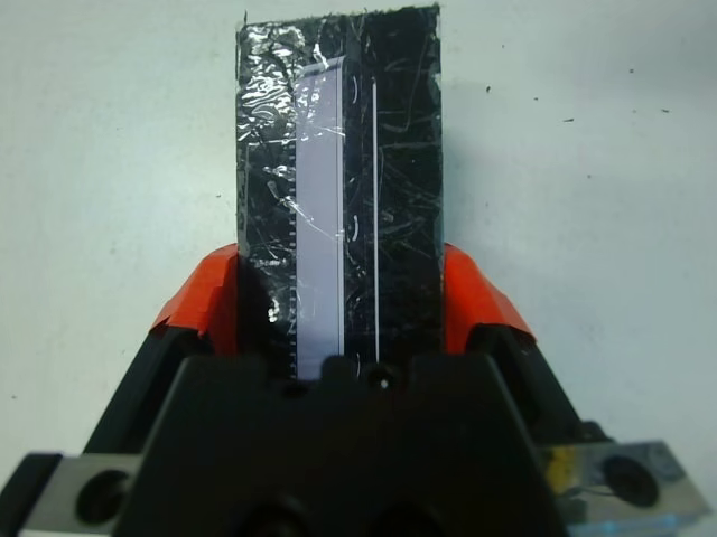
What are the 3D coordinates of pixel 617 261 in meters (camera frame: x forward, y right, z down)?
(0.146, 0.123, -0.009)

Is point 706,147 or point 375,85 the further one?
point 706,147

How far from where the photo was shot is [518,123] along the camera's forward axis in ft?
0.51

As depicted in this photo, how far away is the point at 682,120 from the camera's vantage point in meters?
0.15

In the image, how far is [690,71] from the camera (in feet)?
0.49

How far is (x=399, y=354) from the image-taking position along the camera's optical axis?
0.10m

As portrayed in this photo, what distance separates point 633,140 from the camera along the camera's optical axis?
0.15 m

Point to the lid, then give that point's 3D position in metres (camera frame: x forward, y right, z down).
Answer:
[336,167], at (0.104, 0.000, -0.035)

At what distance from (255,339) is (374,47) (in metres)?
0.10

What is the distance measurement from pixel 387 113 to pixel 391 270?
1.86 inches

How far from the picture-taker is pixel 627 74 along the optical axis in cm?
15.2

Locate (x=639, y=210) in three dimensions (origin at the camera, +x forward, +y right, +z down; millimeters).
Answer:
(145, 131, -31)

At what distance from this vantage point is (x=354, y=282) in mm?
102

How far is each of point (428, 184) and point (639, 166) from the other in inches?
4.62

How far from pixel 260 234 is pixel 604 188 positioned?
5.91 inches

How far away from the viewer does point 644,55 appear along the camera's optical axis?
0.15 meters

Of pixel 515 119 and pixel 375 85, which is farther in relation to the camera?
pixel 515 119
